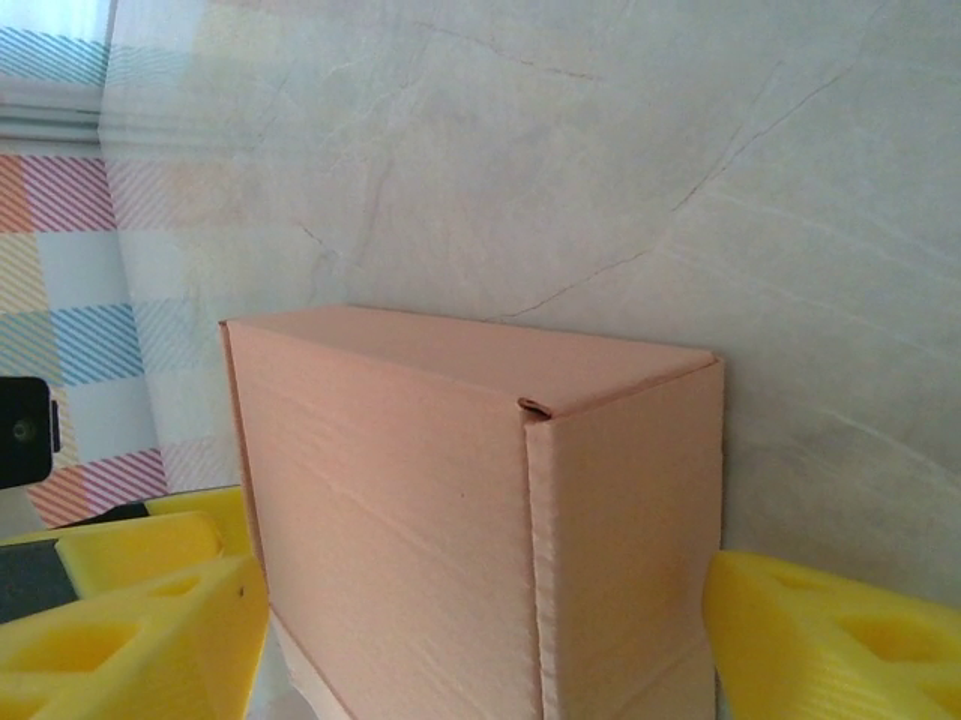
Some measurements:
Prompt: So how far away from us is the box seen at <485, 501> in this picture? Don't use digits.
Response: Nine centimetres

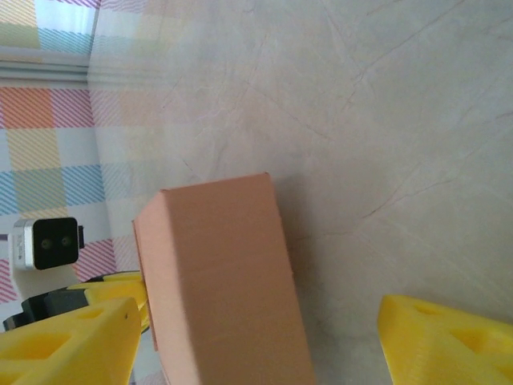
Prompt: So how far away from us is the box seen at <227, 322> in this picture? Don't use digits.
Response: Ten centimetres

